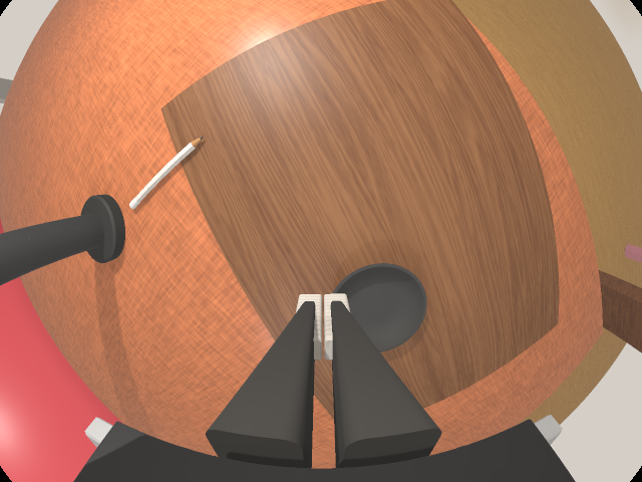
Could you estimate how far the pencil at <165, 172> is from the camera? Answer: 21.4cm
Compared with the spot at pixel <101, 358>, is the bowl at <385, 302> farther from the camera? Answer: nope
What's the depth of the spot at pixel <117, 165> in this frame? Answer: 22.2cm
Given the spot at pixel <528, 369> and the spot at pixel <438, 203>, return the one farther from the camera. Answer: the spot at pixel <528, 369>
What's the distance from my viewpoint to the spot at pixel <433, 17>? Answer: 17.4cm
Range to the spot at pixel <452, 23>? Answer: 17.3cm
